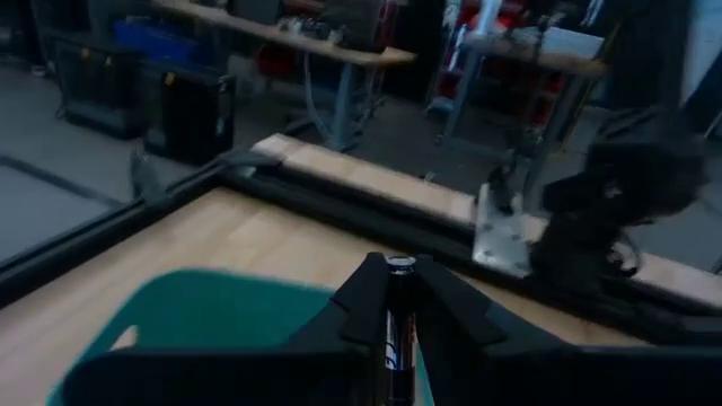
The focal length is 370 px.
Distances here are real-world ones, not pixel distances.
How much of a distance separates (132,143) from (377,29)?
1.873m

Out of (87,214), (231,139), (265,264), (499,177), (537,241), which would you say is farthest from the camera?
(231,139)

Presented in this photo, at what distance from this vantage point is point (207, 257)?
0.305 metres

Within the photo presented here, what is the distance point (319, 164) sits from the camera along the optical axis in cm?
50.5

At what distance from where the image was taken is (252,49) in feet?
10.399

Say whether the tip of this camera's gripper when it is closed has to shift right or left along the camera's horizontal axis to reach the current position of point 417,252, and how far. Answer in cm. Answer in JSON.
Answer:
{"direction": "right", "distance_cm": 4.4}

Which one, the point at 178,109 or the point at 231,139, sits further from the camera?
the point at 231,139

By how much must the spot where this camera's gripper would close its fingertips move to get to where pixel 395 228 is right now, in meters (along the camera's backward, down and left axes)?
(-0.271, 0.004, -0.023)

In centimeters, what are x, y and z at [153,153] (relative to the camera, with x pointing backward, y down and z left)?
(-223.2, -32.3, 128.9)

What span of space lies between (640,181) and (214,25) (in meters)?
2.876

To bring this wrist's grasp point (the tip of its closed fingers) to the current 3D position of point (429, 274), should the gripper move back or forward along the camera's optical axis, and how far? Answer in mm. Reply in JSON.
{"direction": "back", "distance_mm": 20}

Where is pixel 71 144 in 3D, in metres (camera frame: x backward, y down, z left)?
(-2.147, -0.366, 1.735)

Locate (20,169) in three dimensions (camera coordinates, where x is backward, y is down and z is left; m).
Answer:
(-1.832, -0.186, 1.736)

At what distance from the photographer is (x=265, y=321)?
0.725 feet

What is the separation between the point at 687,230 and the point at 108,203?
3.710 metres

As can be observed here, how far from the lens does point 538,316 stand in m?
0.320

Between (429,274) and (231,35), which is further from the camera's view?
(231,35)

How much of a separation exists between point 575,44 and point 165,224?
87.49 inches

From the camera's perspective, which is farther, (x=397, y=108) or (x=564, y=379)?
(x=397, y=108)

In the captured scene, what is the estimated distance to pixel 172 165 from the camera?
2164mm

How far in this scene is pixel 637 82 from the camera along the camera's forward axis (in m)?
0.278

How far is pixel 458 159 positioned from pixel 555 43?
119.9 centimetres

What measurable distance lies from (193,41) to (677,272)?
283.0 cm

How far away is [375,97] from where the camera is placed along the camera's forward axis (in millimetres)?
3552

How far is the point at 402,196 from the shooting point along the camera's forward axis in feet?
1.540

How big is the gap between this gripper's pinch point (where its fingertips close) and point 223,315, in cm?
15.0

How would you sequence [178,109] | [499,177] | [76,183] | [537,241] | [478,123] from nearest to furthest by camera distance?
[537,241], [499,177], [76,183], [178,109], [478,123]
